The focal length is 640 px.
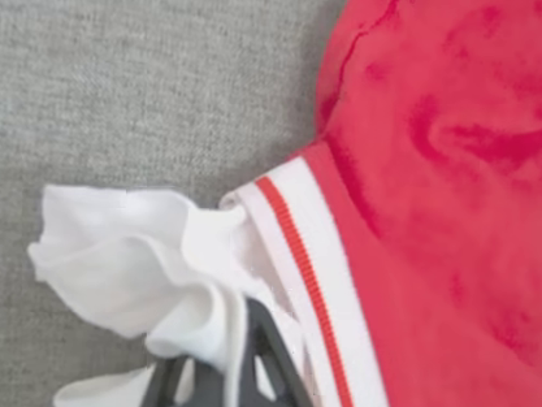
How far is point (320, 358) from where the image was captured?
0.382ft

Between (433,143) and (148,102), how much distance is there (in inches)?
2.69

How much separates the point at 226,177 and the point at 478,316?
6.7 cm

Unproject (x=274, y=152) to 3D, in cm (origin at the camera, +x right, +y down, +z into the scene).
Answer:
(0.1, -1.2, 15.3)

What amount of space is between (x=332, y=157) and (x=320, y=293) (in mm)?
33

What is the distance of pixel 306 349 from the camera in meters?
0.12

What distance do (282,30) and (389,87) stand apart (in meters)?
0.03

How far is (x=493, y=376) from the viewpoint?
144 millimetres

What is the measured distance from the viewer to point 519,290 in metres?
0.16

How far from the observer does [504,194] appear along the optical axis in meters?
0.16

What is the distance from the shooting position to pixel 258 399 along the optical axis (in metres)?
0.08

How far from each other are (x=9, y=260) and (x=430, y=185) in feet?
0.31

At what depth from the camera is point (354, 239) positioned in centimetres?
13.0

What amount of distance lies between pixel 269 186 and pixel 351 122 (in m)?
0.03

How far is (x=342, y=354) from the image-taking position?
12.0 cm

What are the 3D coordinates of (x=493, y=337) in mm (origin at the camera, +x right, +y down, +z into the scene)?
(51, 31, 149)

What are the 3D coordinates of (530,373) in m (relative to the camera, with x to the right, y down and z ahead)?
(0.061, 0.040, 0.150)

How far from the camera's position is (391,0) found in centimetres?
15.6
